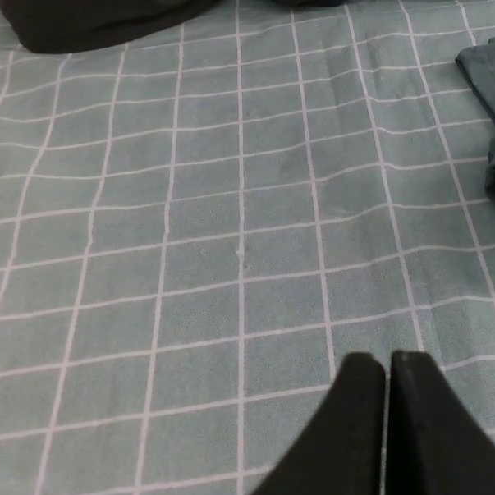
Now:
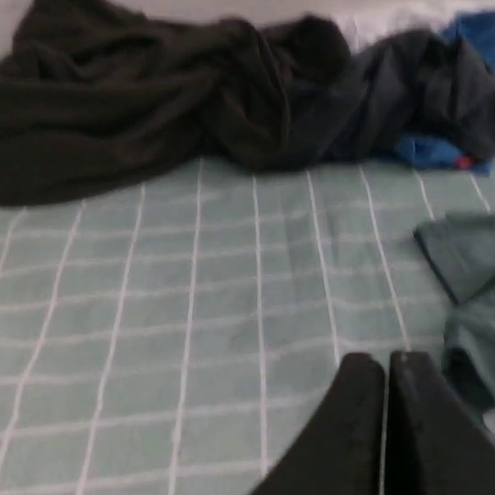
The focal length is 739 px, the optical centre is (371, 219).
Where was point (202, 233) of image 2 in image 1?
[244, 70]
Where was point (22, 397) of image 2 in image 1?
[94, 224]
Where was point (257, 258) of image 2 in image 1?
[301, 92]
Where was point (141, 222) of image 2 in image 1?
[184, 61]
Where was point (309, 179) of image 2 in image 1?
[347, 12]
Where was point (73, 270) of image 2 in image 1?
[124, 110]
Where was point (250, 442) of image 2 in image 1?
[309, 255]
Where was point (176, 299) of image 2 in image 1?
[226, 132]
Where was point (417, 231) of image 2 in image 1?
[459, 58]
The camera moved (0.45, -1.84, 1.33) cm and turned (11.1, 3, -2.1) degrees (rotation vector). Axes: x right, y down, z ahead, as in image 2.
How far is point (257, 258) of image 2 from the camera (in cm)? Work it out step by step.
Same point in image 1: (301, 92)
Lens distortion: small
Without the rotation = (301, 92) rotated by (-11.1, -3, 2.1) degrees = (265, 233)
Parallax in y = 233 − 258 = -25 px
Pixels from centre = 233 − 219 = 14 px
Depth = (focal length × move down − pixels from centre × move ahead) ÷ parallax = (739 × (-1.84) − 14 × 1.33) ÷ (-25) = (-1359.76 − 18.62) ÷ (-25) = -1378.38 ÷ (-25) = 55.1 cm
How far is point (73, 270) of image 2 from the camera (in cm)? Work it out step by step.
Same point in image 1: (124, 110)
Lens distortion: small
Without the rotation = (124, 110) rotated by (-11.1, -3, 2.1) degrees = (85, 244)
Parallax in y = 244 − 270 = -26 px
Pixels from centre = 244 − 219 = 25 px
Depth = (focal length × move down − pixels from centre × move ahead) ÷ parallax = (739 × (-1.84) − 25 × 1.33) ÷ (-26) = (-1359.76 − 33.25) ÷ (-26) = -1393.01 ÷ (-26) = 53.6 cm
